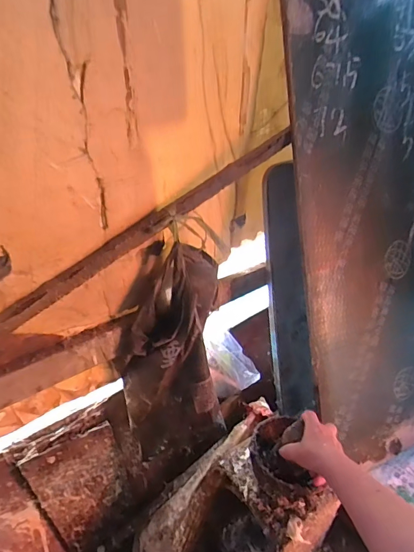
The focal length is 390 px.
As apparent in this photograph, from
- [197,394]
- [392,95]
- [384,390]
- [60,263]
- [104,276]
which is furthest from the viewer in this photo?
[384,390]

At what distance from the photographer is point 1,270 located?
0.479m

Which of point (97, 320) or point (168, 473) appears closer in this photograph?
point (97, 320)

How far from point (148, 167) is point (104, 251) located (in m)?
0.129

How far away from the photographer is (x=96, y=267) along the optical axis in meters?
0.543

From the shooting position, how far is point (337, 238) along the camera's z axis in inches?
28.27

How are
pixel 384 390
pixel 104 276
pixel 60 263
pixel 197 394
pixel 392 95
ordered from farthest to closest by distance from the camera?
pixel 384 390
pixel 392 95
pixel 197 394
pixel 104 276
pixel 60 263

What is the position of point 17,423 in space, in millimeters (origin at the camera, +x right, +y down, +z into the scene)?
(-287, 225, 585)

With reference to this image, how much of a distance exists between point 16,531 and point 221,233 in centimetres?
64.1

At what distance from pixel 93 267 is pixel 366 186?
0.504 meters

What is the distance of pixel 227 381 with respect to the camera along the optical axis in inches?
33.29

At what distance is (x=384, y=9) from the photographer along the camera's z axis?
0.712 metres

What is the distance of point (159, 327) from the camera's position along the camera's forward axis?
635mm

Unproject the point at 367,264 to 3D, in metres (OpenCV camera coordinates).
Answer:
(0.309, -0.019, 0.757)

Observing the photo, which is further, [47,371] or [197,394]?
[197,394]

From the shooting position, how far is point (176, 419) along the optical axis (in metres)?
0.685

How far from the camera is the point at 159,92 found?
1.730 feet

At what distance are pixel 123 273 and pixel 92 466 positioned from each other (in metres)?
0.373

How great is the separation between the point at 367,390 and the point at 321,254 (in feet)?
1.029

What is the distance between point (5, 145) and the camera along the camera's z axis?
0.417 metres

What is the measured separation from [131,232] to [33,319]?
0.177 meters

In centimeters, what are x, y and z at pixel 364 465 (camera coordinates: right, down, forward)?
(34.1, 41.0, 80.7)
